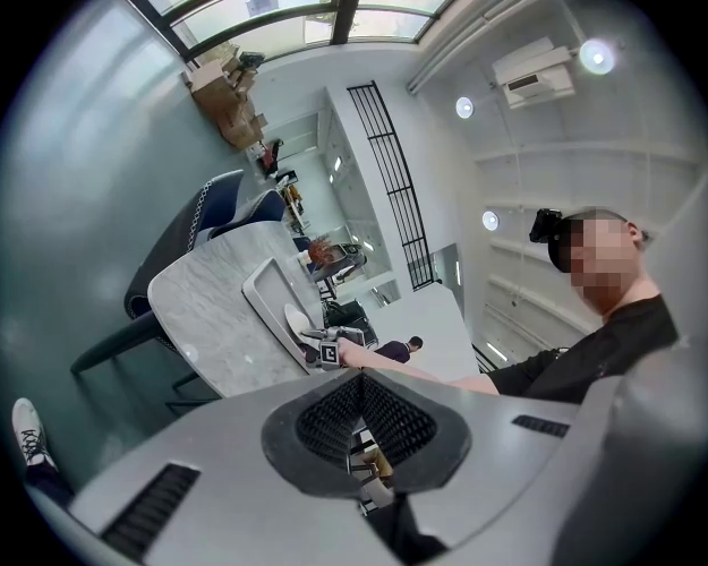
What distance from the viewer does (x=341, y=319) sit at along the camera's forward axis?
147.40 inches

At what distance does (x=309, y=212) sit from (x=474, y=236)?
5.986m

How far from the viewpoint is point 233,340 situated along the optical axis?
0.916ft

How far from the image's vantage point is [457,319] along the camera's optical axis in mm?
3470

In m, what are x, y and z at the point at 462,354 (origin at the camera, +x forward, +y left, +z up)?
(2.792, -2.064, -1.378)

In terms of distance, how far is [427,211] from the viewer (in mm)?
4440

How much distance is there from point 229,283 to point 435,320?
403.7 centimetres

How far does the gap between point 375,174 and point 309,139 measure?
128.86 inches

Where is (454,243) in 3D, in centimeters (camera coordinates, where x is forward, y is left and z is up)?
(498.3, -325.4, 127.0)

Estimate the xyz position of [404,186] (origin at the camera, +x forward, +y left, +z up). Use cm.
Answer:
(412.2, -135.4, 260.3)

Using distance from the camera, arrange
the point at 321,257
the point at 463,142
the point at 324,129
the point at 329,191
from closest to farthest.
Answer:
the point at 321,257
the point at 463,142
the point at 324,129
the point at 329,191

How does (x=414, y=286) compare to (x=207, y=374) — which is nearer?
(x=207, y=374)

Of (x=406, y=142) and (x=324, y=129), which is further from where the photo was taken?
(x=324, y=129)

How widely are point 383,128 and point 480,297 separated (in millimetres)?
6447

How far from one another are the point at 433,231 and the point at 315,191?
457.2 cm

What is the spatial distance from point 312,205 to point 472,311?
755.5 centimetres

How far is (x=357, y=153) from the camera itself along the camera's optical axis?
12.021ft

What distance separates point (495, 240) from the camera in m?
4.405

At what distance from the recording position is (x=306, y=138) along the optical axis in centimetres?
479.8

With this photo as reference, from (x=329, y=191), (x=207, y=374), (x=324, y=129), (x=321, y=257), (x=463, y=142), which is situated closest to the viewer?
(x=207, y=374)

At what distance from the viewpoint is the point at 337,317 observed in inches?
145.77

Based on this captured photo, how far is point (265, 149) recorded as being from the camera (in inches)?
162.41

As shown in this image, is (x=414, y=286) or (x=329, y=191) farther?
(x=329, y=191)
